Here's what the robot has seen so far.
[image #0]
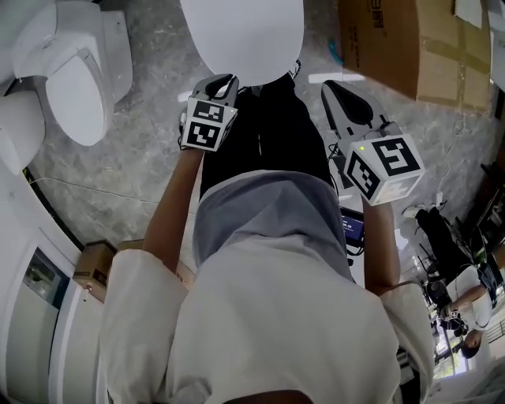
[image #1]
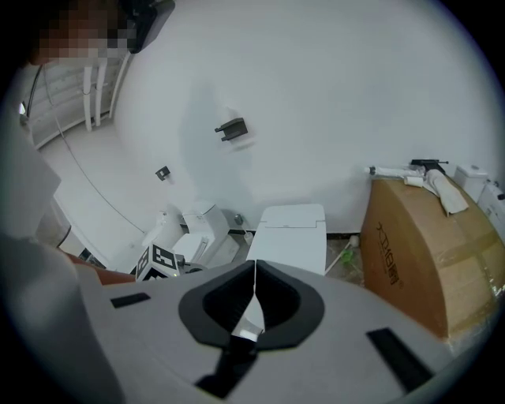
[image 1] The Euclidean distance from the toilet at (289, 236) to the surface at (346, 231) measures sixty-three centimetres.
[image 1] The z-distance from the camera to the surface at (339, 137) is fifty-two centimetres.
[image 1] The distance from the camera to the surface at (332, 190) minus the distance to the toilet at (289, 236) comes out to ten centimetres.
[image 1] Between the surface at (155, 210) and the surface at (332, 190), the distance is two hundred eighty-three centimetres.
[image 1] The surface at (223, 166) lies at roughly ninety-two centimetres from the camera.
